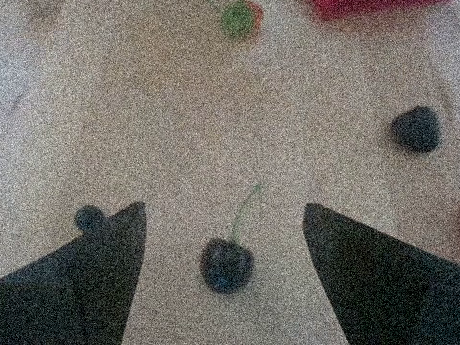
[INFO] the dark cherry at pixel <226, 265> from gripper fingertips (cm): 4.8
